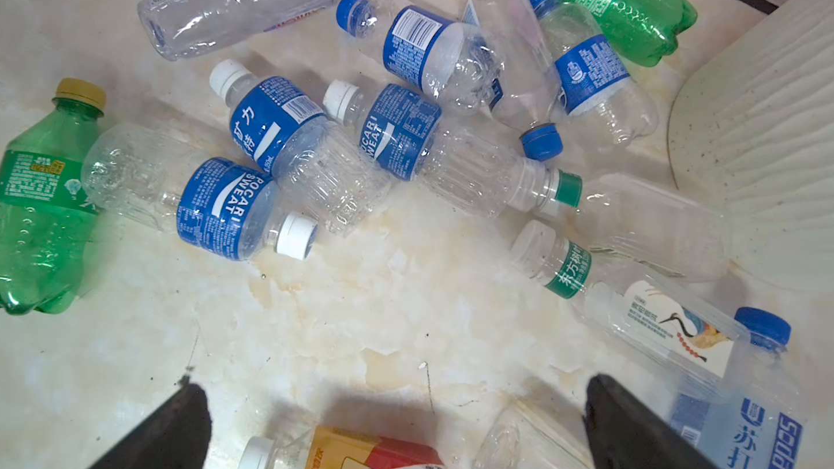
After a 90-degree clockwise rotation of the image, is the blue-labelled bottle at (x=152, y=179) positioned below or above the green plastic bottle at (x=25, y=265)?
below
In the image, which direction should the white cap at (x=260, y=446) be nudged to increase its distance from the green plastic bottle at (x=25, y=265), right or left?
right
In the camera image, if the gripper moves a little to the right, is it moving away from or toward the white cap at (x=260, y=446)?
away from
